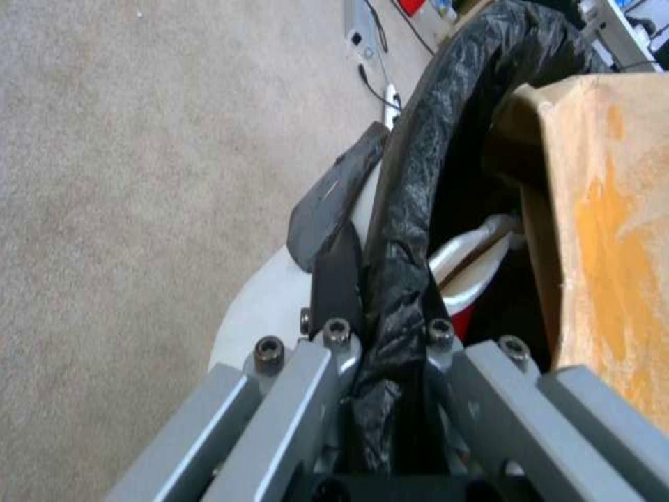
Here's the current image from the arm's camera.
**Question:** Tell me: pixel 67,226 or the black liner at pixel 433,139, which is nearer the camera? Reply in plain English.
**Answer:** In this photo, of pixel 67,226 and the black liner at pixel 433,139, the one closer to the camera is the black liner at pixel 433,139.

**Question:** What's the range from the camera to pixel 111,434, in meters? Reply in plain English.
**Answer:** Seen from the camera, pixel 111,434 lies at a depth of 0.393 m.

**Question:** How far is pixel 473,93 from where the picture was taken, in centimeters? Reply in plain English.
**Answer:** The camera sees pixel 473,93 at a depth of 12.5 cm.

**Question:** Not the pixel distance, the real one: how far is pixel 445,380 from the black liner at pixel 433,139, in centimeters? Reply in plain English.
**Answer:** Pixel 445,380 and the black liner at pixel 433,139 are 5.7 cm apart.

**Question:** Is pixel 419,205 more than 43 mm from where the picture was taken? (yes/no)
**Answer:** Yes

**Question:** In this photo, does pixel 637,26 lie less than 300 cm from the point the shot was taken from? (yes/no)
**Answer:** Yes

